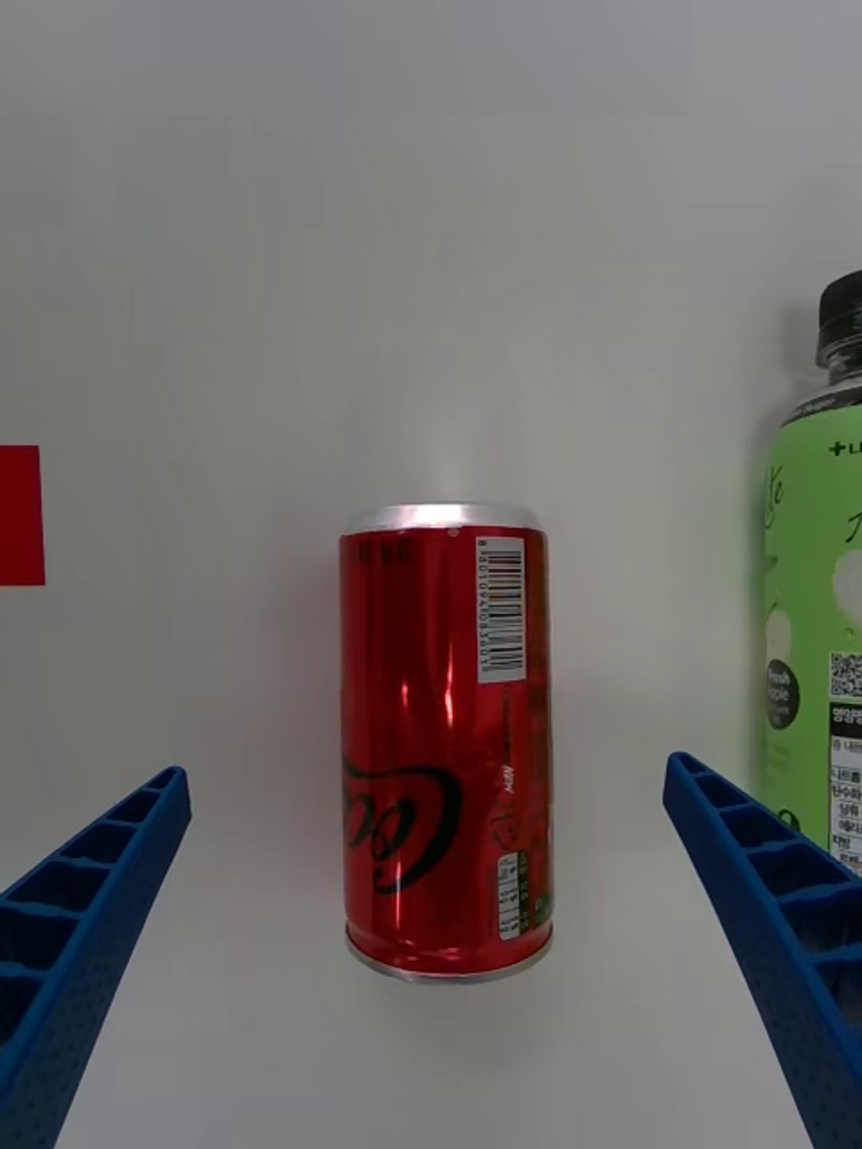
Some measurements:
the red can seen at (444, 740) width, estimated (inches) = 2
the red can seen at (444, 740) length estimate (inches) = 4
